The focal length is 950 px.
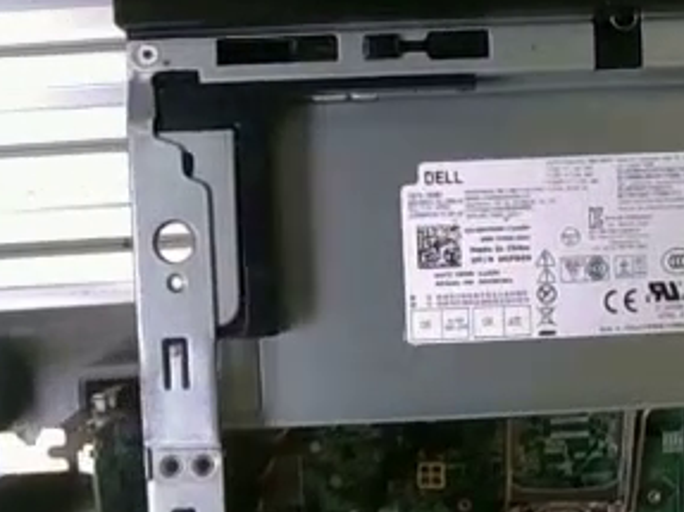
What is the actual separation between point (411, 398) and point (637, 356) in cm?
5.5

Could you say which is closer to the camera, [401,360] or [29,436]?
[401,360]

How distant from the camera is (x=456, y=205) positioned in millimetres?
223

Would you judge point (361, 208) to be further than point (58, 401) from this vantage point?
No

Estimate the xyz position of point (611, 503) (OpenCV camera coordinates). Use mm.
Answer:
(105, 97, 361)

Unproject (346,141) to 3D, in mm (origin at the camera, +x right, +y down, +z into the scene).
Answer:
(1, -26, 223)

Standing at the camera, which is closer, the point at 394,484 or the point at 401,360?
the point at 401,360

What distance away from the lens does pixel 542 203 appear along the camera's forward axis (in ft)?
0.734

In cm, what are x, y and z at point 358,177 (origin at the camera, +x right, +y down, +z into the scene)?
(0.4, -1.8, 22.3)

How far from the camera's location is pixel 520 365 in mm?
223

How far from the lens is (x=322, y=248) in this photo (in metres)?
0.222

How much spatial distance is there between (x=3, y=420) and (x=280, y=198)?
202 millimetres

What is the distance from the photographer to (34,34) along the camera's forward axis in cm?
37.8

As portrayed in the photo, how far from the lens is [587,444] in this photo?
365 millimetres

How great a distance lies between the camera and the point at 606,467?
0.365 m

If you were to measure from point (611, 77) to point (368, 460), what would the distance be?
0.641 ft

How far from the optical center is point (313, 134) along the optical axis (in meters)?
0.223

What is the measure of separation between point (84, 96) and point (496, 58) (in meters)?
0.214

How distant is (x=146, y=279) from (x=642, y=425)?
0.221 m

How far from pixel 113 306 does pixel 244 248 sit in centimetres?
18.0

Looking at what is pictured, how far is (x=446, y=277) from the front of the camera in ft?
0.732
